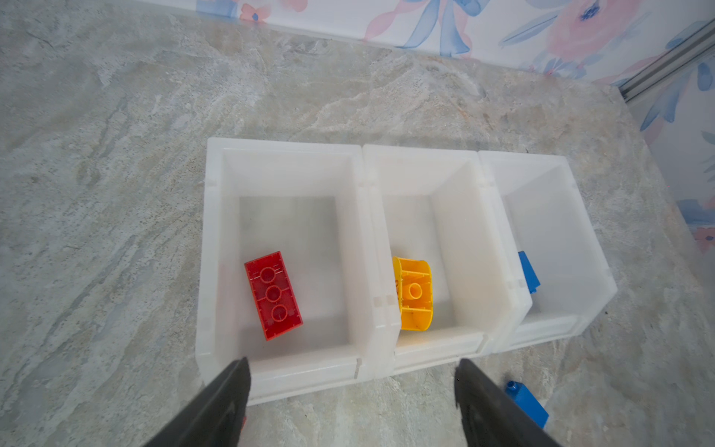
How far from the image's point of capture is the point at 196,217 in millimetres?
243

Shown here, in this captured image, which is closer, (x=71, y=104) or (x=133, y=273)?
(x=133, y=273)

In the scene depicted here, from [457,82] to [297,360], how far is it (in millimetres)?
427

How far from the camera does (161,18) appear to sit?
300 millimetres

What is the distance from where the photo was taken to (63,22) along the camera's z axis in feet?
0.884

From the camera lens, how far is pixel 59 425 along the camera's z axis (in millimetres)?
179

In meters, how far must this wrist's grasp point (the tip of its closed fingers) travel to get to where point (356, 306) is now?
0.130

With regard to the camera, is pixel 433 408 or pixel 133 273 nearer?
pixel 133 273

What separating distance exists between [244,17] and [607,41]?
2.025ft

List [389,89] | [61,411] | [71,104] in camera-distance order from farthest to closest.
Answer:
[389,89] → [71,104] → [61,411]

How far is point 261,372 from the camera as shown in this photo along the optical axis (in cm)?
18.2

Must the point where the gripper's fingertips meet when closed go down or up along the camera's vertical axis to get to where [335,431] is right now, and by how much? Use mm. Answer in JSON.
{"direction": "down", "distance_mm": 114}

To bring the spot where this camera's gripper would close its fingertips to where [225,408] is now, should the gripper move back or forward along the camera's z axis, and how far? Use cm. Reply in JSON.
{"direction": "back", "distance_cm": 1.8}

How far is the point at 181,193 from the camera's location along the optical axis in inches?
9.71

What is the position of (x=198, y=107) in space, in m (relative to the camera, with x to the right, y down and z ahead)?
(-0.170, -0.126, 0.278)

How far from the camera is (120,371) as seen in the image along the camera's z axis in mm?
196

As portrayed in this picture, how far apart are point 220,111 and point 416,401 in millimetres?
353

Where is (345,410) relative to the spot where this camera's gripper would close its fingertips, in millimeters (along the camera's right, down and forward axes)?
(-5, 102, 131)

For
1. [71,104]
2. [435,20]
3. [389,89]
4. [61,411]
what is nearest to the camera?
[61,411]

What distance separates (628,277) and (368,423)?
42.2cm

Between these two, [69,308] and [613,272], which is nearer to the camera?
[69,308]

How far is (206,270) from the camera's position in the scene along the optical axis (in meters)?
0.162

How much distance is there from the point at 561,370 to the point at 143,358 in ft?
1.397

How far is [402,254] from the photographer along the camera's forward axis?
11.08 inches

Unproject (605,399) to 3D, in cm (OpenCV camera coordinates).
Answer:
(29.9, 18.6, 29.4)

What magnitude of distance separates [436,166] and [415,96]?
0.169 metres

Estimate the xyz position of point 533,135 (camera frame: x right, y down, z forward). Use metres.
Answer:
(0.293, -0.141, 0.404)
